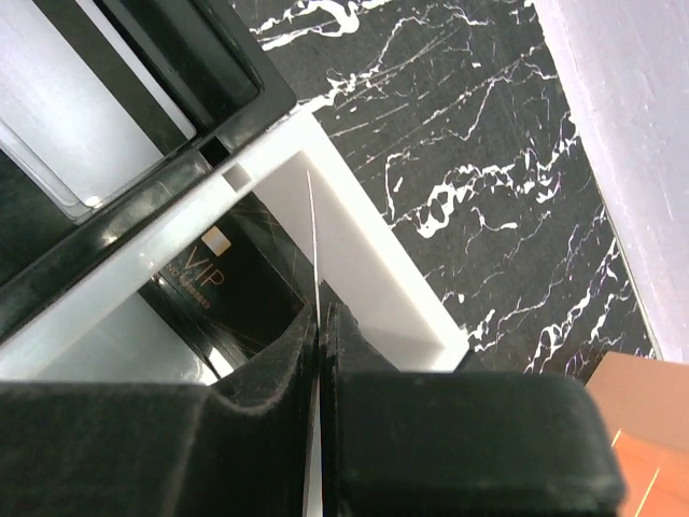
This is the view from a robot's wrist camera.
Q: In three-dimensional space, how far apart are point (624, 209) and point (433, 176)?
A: 24.6 centimeters
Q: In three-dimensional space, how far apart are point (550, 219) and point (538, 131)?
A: 7.0 centimeters
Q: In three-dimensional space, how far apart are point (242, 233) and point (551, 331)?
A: 27.5 centimeters
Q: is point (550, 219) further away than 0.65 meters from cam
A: no
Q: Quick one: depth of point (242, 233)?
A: 18.9 centimeters
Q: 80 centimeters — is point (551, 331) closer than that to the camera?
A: yes
